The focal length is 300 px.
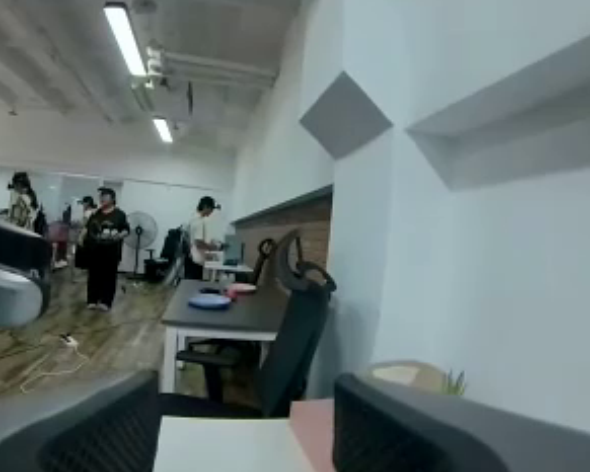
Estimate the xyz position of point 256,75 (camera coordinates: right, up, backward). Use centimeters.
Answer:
(-34.9, 157.0, -276.1)

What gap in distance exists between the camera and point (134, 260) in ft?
14.396

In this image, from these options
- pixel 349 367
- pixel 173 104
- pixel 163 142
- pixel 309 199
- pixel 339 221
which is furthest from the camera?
pixel 163 142

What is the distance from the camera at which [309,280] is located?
2.973 feet

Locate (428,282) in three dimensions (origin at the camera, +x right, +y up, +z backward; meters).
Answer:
(0.360, -0.125, -0.799)

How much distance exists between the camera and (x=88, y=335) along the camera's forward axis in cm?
248.0

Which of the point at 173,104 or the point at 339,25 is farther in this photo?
the point at 173,104

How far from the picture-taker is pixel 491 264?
657 mm

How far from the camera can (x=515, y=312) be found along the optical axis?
0.576 meters

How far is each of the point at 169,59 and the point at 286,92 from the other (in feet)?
3.983

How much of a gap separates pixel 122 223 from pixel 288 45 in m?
2.664

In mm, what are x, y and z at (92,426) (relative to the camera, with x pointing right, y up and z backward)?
(-46, -46, -56)

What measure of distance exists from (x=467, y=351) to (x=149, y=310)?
3827 mm

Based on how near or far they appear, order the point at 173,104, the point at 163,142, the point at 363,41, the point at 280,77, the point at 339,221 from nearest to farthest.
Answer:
the point at 363,41 < the point at 339,221 < the point at 280,77 < the point at 173,104 < the point at 163,142

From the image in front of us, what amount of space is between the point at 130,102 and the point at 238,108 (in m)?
1.623

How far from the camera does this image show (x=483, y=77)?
1.682ft

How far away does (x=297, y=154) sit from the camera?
1.902m

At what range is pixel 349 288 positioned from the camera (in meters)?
0.960

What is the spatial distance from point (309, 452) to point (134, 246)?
183.16 inches

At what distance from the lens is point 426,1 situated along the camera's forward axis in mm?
649

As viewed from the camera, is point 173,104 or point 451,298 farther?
point 173,104

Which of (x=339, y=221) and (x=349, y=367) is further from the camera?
(x=339, y=221)

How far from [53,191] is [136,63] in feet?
8.605
